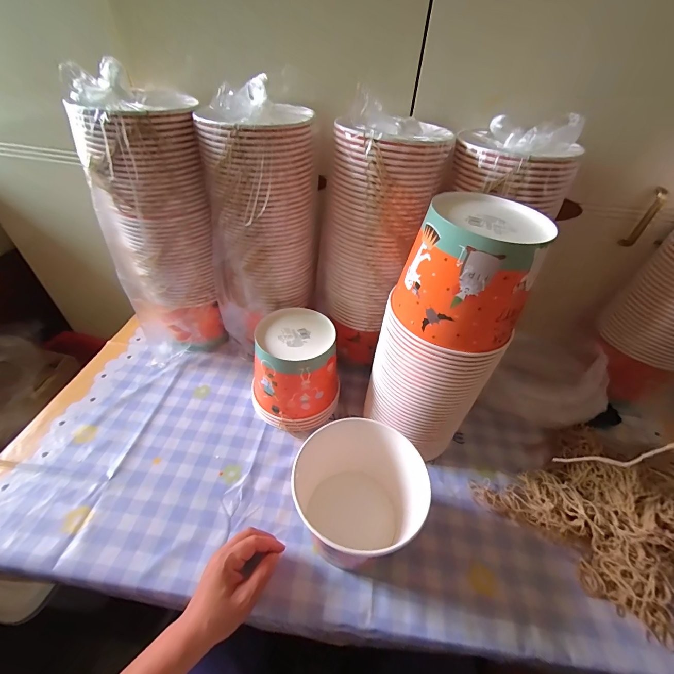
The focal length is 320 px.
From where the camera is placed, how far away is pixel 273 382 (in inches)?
20.40

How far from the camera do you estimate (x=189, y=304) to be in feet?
2.030

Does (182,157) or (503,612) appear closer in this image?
(503,612)

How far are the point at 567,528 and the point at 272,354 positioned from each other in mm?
494

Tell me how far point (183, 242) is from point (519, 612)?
72.2cm

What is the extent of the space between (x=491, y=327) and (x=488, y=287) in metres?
0.055

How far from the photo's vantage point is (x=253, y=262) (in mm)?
525

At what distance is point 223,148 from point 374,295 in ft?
1.006

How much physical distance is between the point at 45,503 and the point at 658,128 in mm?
1156

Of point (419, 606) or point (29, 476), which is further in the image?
point (29, 476)

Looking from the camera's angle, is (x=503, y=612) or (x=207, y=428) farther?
(x=207, y=428)

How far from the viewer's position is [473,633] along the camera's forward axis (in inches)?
15.52

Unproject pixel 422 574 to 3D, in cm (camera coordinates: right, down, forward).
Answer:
(11.7, 32.3, 43.7)

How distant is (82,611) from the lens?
0.969m

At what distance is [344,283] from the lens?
0.559 metres

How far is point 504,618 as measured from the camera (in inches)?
15.94

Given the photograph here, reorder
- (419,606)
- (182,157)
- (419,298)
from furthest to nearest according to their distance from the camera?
1. (182,157)
2. (419,606)
3. (419,298)

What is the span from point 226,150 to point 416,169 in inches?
9.94

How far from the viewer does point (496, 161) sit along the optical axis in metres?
0.409

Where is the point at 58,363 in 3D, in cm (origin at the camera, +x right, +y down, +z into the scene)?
(-77.4, 7.4, 89.3)

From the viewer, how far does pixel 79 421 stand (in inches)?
22.16

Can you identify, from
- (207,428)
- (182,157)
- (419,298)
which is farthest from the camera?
(207,428)

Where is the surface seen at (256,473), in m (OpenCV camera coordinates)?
(-0.131, 0.221, 0.520)
